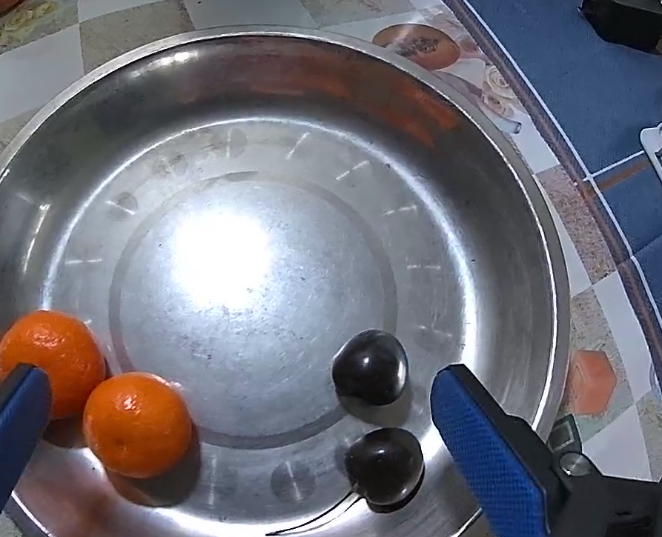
(1) What's the camera depth reading for the point at [150, 340]?
Solution: Roughly 7in.
(2) does the camera sit more than 3in from the point at [316, 431]
Solution: Yep
(3) Would you say the point at [87, 408] sits under 3.2in away from the camera?
Solution: Nope
(4) camera to the point at [7, 54] distance pls
Solution: Somewhere near 8in.
